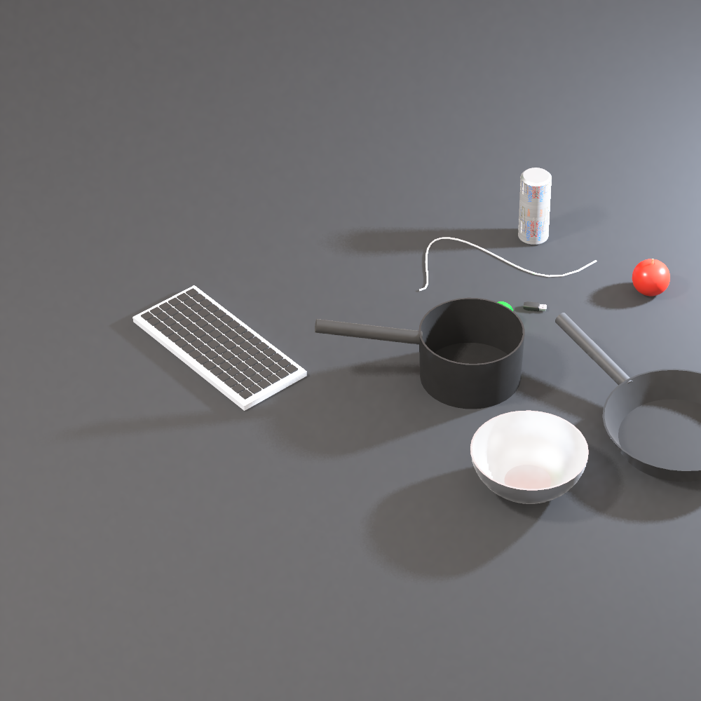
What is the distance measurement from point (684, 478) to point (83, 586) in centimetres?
93.0

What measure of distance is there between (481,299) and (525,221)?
28.9cm

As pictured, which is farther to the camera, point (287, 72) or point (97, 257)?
point (287, 72)

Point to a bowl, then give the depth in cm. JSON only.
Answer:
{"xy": [528, 456], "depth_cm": 350.8}

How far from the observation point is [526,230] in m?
3.917

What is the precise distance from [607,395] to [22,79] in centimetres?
141.5

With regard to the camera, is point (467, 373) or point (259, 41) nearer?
point (467, 373)

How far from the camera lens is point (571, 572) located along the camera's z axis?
3.326 metres

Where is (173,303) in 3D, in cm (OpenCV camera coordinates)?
(-29.9, -8.0, 379.8)

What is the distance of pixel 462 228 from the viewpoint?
3.975 metres

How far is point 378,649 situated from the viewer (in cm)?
321.4

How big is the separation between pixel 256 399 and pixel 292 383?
0.076 metres

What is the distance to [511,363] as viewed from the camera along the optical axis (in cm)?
357.8

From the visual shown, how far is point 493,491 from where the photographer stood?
11.184 feet

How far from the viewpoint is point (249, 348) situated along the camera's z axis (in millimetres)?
3708

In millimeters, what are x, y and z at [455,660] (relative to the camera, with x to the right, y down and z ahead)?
(149, 441, 3195)

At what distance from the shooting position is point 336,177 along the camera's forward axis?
161.37 inches

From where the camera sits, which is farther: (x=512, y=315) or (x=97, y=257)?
(x=97, y=257)

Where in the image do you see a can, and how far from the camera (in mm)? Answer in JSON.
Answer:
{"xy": [534, 206], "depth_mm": 3877}
